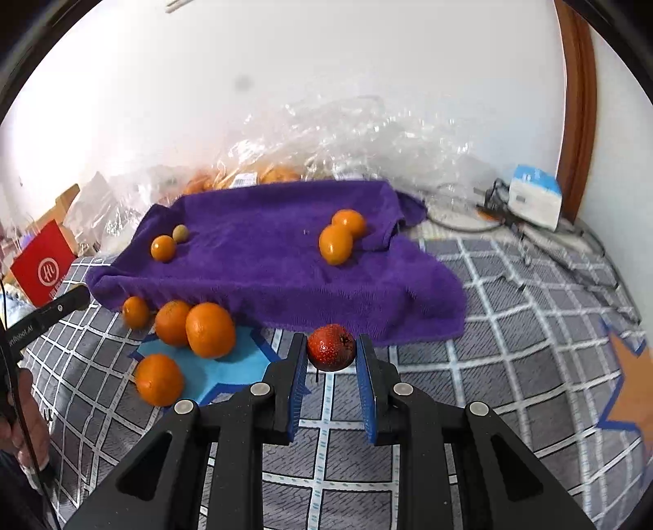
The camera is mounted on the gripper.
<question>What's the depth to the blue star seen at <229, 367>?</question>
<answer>16.6 cm</answer>
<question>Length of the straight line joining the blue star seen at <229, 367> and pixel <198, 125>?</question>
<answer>51.7 cm</answer>
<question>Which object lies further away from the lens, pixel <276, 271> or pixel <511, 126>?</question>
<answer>Pixel <511, 126></answer>
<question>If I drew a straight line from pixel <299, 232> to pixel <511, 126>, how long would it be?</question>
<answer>45.0 cm</answer>
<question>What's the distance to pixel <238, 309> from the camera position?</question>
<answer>18.4 cm</answer>
